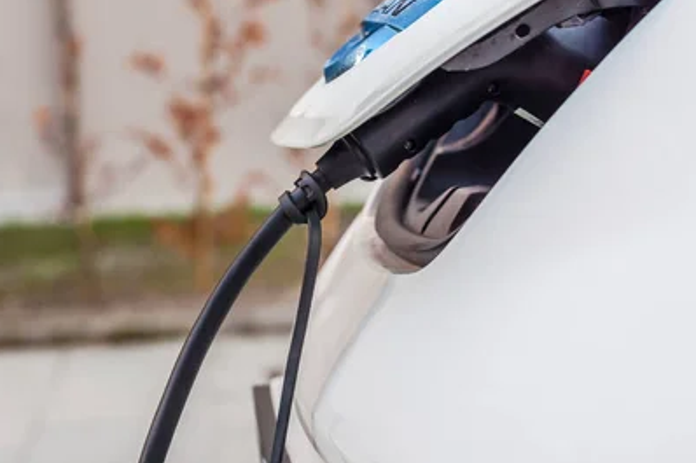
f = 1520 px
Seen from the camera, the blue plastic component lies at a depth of 90.1cm.
